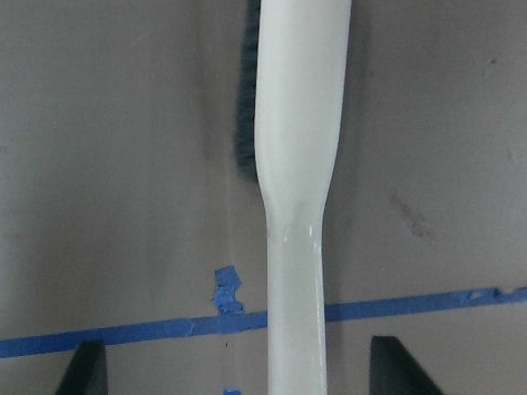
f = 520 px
Operator: Would the hand remain short of the cream long-handled brush at pixel [304, 128] following a 3.2 cm forward move along its axis? Yes or no?
Robot: yes
Operator: To get my fingers lined up with the cream long-handled brush at pixel [304, 128], which way and how far do I move sideways?
Robot: right: 3.2 cm
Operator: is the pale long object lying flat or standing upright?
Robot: It's lying flat on the grey surface.
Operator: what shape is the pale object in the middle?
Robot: It's long and narrow, with a wider rounded upper part that tapers into a slimmer straight section.
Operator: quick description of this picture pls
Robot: A pale long-handled object with dark bristles along one side lies on a grey surface, crossing a strip of blue tape, with dark gripper tips at the bottom edge.
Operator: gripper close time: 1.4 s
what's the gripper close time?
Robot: 1.4 s
